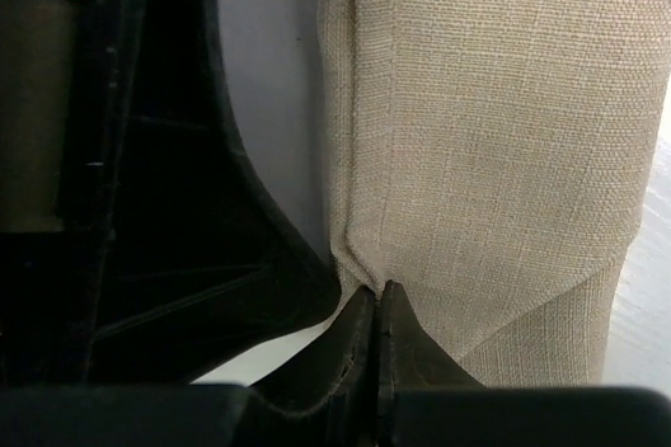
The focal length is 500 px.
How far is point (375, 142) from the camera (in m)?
0.135
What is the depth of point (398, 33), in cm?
12.4
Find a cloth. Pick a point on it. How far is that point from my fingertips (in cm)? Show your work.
Where the fingertips would meet: pixel (381, 297), depth ≈ 14.9 cm
Cloth: pixel (496, 56), depth ≈ 12.4 cm
Ahead = object depth - fingertip depth = 12.4 - 14.9 = -2.5 cm
Right of the fingertips ≈ 2.9 cm
Down from the fingertips ≈ -6.3 cm
Straight-line distance = √(ahead² + right² + down²) = √((-2.5)² + 2.9² + (-6.3)²) = 7.4 cm
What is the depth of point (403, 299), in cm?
13.1
